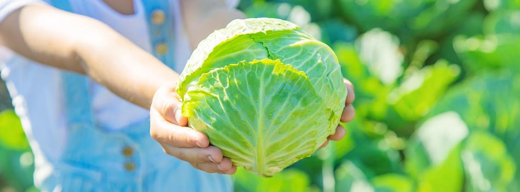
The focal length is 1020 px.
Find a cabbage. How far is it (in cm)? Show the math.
Pixel: (262, 92)
Endpoints: (182, 72), (340, 113)
Span in the image = √((340 − 182)² + (113 − 72)²) = 163 px
Actual span ≈ 16.5 cm
Depth = focal length × actual span / span in the image = 1020 × 16.5 / 163 = 103.3 cm
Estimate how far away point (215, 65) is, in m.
1.03
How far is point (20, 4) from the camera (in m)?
1.16
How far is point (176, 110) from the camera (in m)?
1.04
